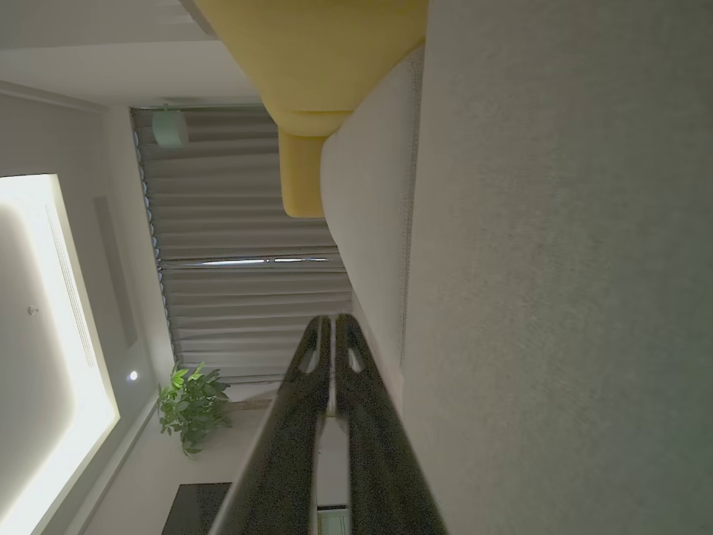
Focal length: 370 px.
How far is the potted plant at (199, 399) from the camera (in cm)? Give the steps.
Actual size ≈ 73.1 cm
Edge pixels: (162, 429), (222, 382)
Apparent size = √((222 - 162)² + (429 - 382)²) = 76 px
Depth = focal length · actual size / apparent size = 370 · 73.1 / 76 = 355.9 cm
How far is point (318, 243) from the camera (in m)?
3.764
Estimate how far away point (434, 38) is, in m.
0.328
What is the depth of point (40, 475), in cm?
263.4
